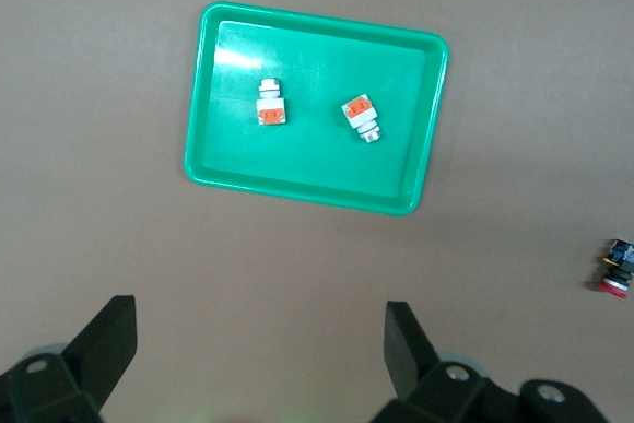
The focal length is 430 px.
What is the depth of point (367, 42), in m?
0.58
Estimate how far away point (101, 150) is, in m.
0.62
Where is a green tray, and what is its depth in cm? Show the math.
Location: (326, 61)
Opposite edges: (194, 91), (433, 127)
Span in the image = √((433 − 194)² + (127 − 91)²) = 242 px
True span ≈ 33.2 cm
Distance from the camera = focal length × true span / span in the image = 430 × 33.2 / 242 = 59.0 cm
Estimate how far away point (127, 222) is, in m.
0.64
